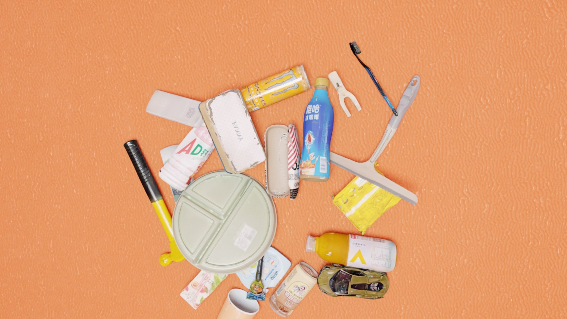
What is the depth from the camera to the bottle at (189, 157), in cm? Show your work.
Edge pixels: (207, 128), (166, 183)
Physical size across the view: about 15.0 cm
Apparent size = sqrt((207 - 166)^2 + (183 - 128)^2) = 69 px
Focal length: about 410 px
Distance from the camera = focal length * physical size / apparent size = 410 * 15.0 / 69 = 89.1 cm
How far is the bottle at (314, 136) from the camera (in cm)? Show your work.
Edge pixels: (321, 77), (314, 181)
Physical size across the view: about 21.9 cm
Apparent size = sqrt((321 - 314)^2 + (181 - 77)^2) = 104 px
Distance from the camera = focal length * physical size / apparent size = 410 * 21.9 / 104 = 86.3 cm
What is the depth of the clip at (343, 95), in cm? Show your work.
Edge pixels: (334, 71), (357, 110)
Physical size across the view: about 9.8 cm
Apparent size = sqrt((357 - 334)^2 + (110 - 71)^2) = 45 px
Distance from the camera = focal length * physical size / apparent size = 410 * 9.8 / 45 = 89.3 cm
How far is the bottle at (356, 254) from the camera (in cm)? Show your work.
Edge pixels: (306, 242), (396, 257)
Physical size across the view: about 19.6 cm
Apparent size = sqrt((396 - 306)^2 + (257 - 242)^2) = 91 px
Distance from the camera = focal length * physical size / apparent size = 410 * 19.6 / 91 = 88.3 cm
